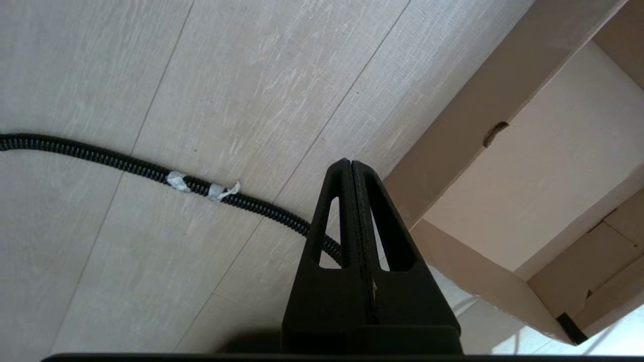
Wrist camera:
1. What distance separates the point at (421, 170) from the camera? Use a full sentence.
The point at (421, 170) sits 35.8 centimeters from the camera.
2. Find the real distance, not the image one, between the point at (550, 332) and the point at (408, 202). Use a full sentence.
In the real scene, the point at (550, 332) and the point at (408, 202) are separated by 24.1 centimeters, point to point.
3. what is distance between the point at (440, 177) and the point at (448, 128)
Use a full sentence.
The distance separating the point at (440, 177) and the point at (448, 128) is roughly 6.1 centimeters.
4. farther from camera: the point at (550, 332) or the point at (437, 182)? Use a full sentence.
Of the point at (550, 332) and the point at (437, 182), the one sitting further away is the point at (550, 332).
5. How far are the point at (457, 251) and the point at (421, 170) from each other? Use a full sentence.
The segment joining the point at (457, 251) and the point at (421, 170) has a length of 14.1 centimeters.
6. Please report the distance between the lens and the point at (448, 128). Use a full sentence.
The estimated depth of the point at (448, 128) from the camera is 34.8 centimeters.
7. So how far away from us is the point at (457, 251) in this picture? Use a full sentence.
From where the picture was taken, the point at (457, 251) is about 42.7 centimeters away.
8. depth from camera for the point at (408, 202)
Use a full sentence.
The range from the camera to the point at (408, 202) is 35.2 centimeters.
